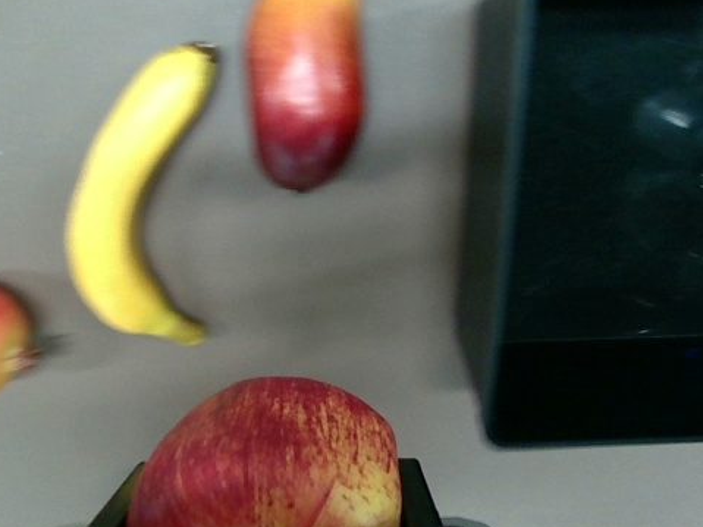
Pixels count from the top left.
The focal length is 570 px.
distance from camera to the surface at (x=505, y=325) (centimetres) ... 39.7
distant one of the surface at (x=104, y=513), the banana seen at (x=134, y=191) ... banana seen at (x=134, y=191)
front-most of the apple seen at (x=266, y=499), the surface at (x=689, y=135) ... apple seen at (x=266, y=499)
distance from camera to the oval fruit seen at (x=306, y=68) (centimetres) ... 27.8
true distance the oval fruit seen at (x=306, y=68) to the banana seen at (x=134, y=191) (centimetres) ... 12.2
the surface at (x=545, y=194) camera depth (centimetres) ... 36.7
